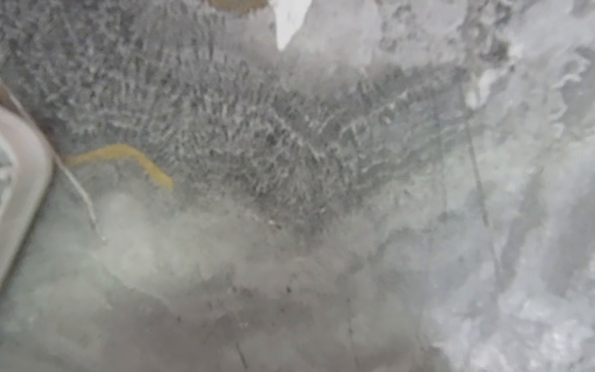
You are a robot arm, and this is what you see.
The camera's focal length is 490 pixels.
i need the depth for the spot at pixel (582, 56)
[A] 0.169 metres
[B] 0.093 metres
B
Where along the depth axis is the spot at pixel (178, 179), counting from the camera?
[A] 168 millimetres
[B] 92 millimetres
B
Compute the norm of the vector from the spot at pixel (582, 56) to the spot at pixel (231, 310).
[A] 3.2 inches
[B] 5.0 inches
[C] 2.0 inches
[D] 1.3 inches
A
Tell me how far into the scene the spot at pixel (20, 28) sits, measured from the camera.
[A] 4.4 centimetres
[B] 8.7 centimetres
B
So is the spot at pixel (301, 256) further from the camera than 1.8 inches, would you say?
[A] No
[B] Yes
B
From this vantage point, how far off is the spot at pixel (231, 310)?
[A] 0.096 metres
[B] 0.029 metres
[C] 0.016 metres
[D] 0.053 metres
A
